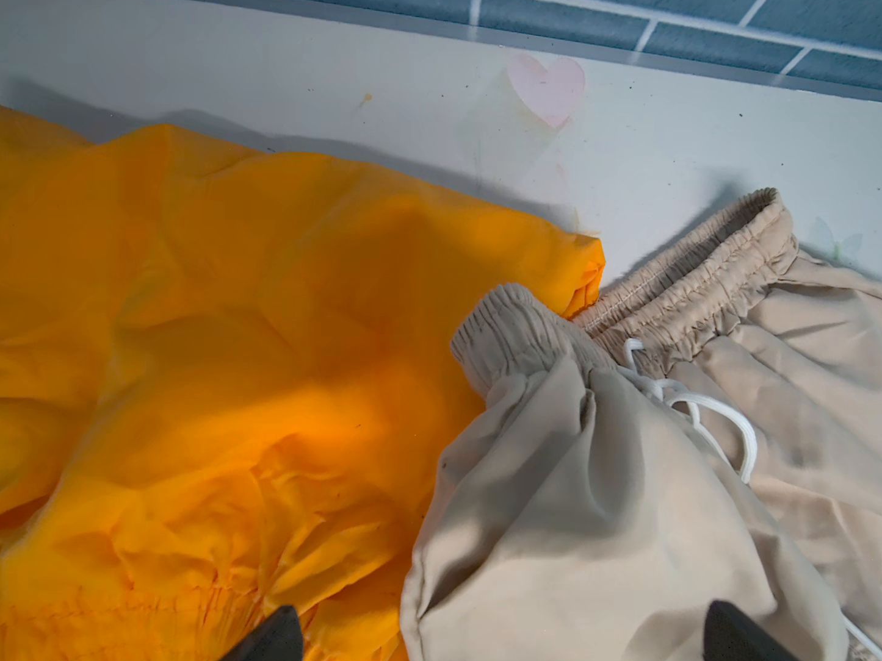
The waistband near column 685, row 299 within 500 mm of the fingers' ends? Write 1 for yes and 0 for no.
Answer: 1
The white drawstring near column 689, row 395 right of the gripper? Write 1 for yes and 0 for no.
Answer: 1
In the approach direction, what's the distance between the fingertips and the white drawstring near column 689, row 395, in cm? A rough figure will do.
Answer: ~13 cm.
